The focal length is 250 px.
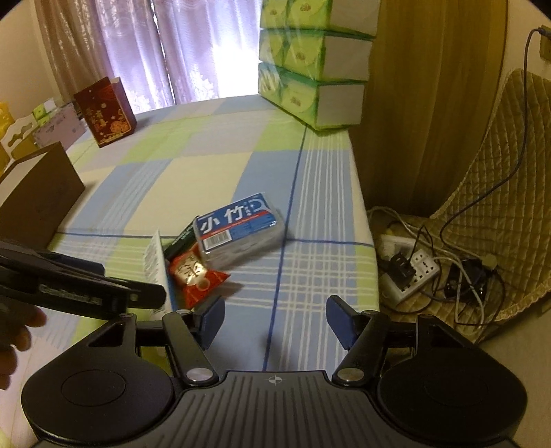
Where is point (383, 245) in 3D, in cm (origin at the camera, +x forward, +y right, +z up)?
(58.6, 27.6, -2.1)

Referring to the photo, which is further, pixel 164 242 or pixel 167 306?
pixel 164 242

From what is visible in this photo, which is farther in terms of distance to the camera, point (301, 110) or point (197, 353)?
point (301, 110)

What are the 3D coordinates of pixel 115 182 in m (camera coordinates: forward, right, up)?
(0.405, -0.284, 0.101)

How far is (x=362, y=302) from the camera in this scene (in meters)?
0.22

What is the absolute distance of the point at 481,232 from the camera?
0.49 m

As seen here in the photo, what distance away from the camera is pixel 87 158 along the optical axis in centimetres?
50.9

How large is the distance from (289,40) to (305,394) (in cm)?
49.7

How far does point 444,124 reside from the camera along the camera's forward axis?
1.698ft

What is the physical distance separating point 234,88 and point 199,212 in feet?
4.11

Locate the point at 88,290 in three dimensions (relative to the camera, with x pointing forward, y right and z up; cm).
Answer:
(12.6, -11.0, -3.2)

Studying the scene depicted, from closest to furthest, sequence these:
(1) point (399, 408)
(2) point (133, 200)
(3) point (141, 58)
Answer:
(1) point (399, 408), (2) point (133, 200), (3) point (141, 58)

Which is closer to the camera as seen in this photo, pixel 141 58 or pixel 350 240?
pixel 350 240

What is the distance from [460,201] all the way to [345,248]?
57.5 centimetres

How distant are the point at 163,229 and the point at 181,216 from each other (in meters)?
0.03

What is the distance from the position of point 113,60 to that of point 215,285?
1562 mm

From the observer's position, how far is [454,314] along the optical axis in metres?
0.47

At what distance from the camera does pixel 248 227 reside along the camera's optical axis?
9.96 inches

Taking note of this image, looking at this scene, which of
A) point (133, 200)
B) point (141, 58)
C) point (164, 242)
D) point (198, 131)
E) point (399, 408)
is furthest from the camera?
point (141, 58)

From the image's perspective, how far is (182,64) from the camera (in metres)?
1.11

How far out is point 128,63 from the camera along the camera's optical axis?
104.8cm

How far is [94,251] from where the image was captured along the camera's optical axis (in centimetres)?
30.2

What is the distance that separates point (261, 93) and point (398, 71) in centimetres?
33.8
